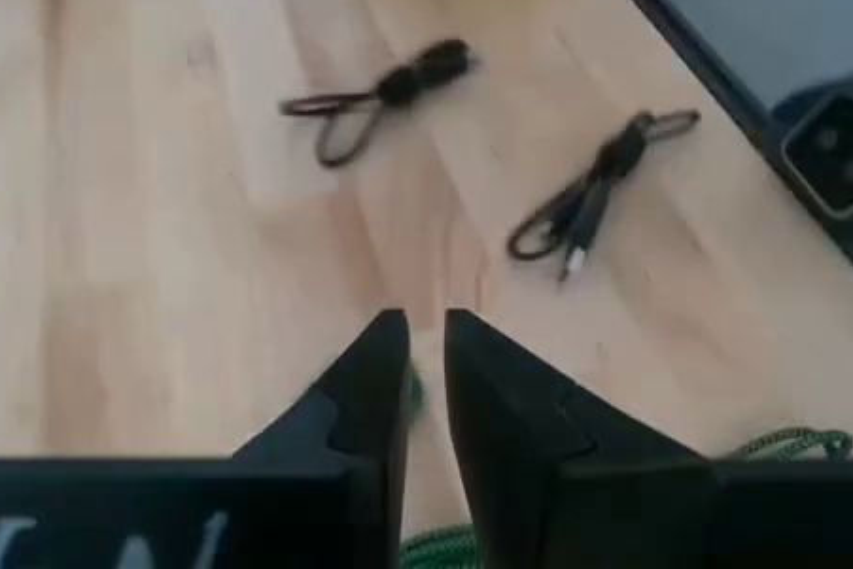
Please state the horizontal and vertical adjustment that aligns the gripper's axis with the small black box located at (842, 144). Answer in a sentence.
Slide 18.5 centimetres to the right and 0.4 centimetres up.
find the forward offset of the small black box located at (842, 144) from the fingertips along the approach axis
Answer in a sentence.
I'd say 15.5 centimetres.
